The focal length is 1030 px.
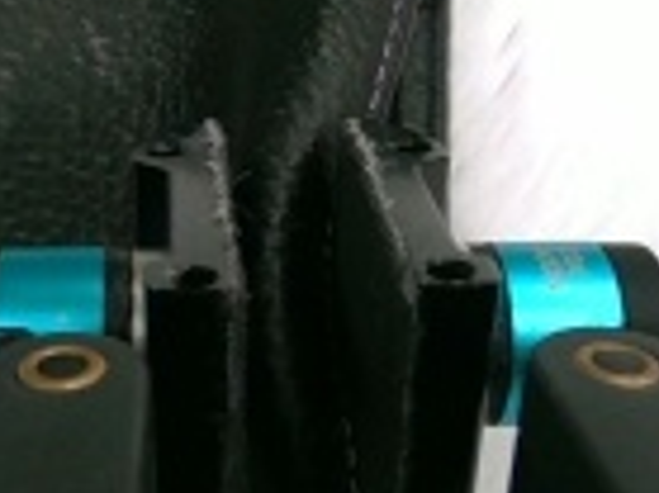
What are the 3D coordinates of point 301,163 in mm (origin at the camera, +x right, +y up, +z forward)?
(-4, 10, 120)

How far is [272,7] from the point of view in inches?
5.16

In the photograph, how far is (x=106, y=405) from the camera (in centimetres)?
7.2

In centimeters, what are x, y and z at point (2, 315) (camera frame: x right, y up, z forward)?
(-2.9, -0.6, 8.7)

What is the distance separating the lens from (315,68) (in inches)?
4.91

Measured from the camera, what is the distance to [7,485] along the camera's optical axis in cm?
6.2

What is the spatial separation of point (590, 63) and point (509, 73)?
11 millimetres

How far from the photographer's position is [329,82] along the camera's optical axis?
123mm

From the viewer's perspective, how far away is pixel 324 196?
0.118 metres

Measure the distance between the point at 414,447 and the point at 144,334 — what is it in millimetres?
26

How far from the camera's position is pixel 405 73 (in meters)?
0.128

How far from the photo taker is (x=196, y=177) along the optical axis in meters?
0.104

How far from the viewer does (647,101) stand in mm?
149

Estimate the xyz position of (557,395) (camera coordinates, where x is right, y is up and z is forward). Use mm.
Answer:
(16, -11, 76)

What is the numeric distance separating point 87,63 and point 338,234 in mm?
47

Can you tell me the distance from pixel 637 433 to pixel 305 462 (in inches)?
1.70
